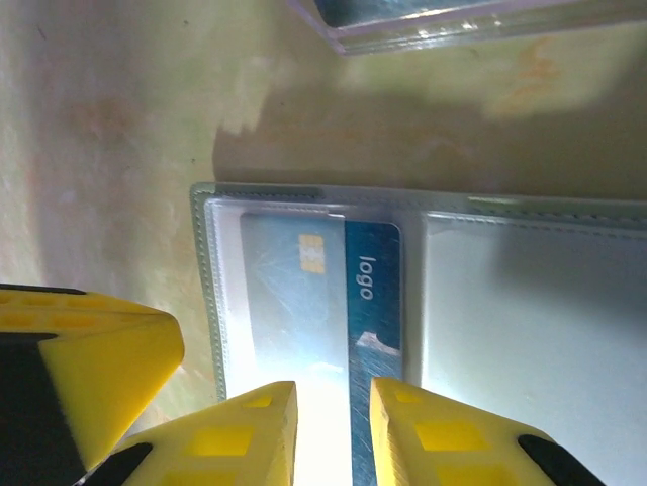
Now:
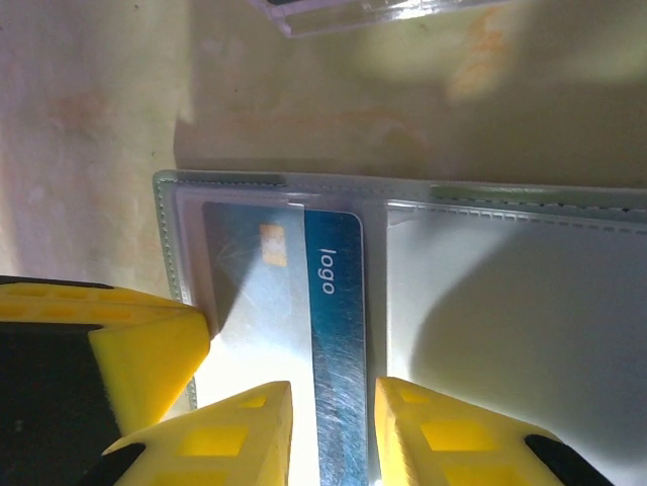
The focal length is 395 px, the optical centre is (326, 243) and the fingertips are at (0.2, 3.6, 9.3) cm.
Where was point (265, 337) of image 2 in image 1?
[300, 342]
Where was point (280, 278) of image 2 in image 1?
[317, 285]
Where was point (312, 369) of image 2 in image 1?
[347, 371]
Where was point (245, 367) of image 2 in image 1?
[279, 370]
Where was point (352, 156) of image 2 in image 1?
[396, 170]
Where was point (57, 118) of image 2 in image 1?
[95, 125]
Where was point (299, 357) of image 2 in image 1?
[335, 360]
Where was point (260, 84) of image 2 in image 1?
[308, 99]
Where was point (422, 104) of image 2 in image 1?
[469, 123]
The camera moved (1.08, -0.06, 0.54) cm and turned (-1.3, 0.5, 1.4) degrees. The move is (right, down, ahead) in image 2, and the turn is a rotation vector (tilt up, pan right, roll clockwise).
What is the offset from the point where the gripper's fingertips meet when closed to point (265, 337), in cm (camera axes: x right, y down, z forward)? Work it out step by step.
Same point in image 1: (300, 342)
Lens distortion: small
Corrected for the turn = (300, 342) rotated by (1.3, -0.5, -1.4) degrees = (299, 333)
Disparity in x = 299 - 265 = 34 px
Pixels from centre = 299 - 326 = -27 px
Depth = (focal length · move right - pixels from centre · move ahead) / disparity = (395 · 1.08 - (-27) · 0.54) / 34 = (426.6 - (-14.58)) / 34 = 441.18 / 34 = 13.0 cm
Right of the camera = (x - centre x) · depth / focal length = (265 - 326) · 13.0 / 395 = -2.0 cm
Down from the camera = (y - centre y) · depth / focal length = (337 - 243) · 13.0 / 395 = 3.1 cm
Offset = (right, down, depth) - fingertips = (-2.0, 3.1, 13.0) - (0.2, 3.6, 9.3) = (-2.2, -0.5, 3.7) cm
Would the fingertips close on that exact spot? no
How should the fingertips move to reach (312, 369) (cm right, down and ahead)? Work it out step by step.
Same point in image 1: (347, 371)
Lens distortion: small
Corrected for the turn = (347, 371) rotated by (1.3, -0.5, -1.4) degrees = (346, 361)
Disparity in x = 346 - 312 = 34 px
Pixels from centre = 346 - 326 = 20 px
Depth = (focal length · move right - pixels from centre · move ahead) / disparity = (395 · 1.08 - 20 · 0.54) / 34 = (426.6 - 10.8) / 34 = 415.8 / 34 = 12.2 cm
Right of the camera = (x - centre x) · depth / focal length = (312 - 326) · 12.2 / 395 = -0.4 cm
Down from the camera = (y - centre y) · depth / focal length = (369 - 243) · 12.2 / 395 = 3.9 cm
Offset = (right, down, depth) - fingertips = (-0.4, 3.9, 12.2) - (0.2, 3.6, 9.3) = (-0.6, 0.3, 2.9) cm
Would the fingertips close on that exact spot? no
